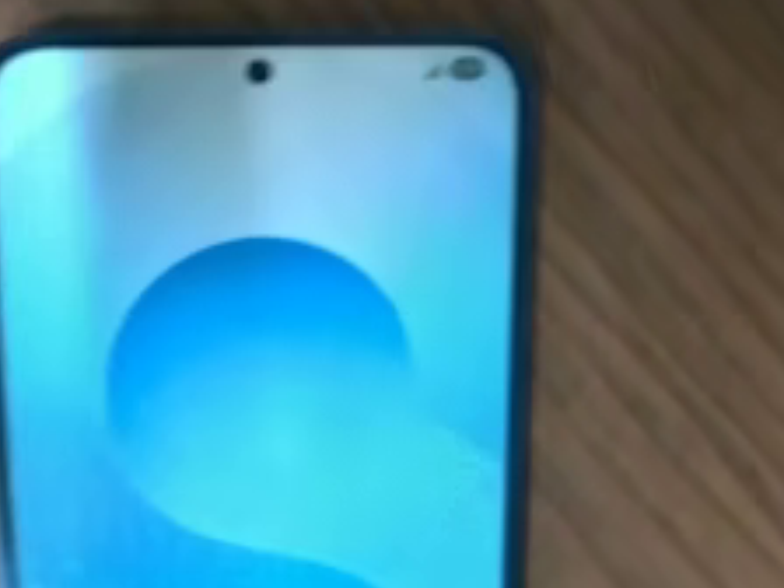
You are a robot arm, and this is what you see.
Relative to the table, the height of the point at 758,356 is 0 millimetres.
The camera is 162 millimetres above the table.
